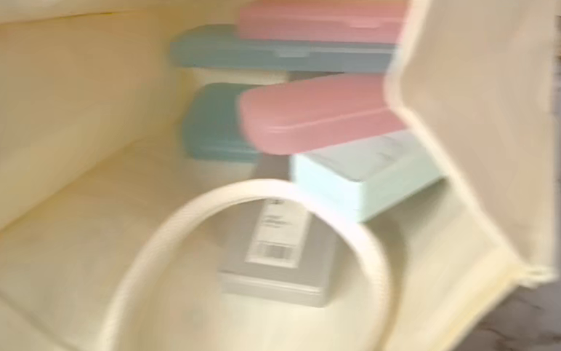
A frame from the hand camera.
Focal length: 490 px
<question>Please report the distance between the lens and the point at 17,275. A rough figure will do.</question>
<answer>It's 26cm away.</answer>
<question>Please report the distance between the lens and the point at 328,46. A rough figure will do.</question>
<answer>It's 35cm away.</answer>
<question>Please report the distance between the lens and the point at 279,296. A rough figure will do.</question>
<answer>It's 29cm away.</answer>
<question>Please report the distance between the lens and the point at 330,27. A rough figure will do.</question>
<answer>It's 35cm away.</answer>
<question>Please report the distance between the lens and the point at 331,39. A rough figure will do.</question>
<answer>It's 36cm away.</answer>
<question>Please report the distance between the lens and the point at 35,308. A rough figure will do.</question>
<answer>It's 26cm away.</answer>
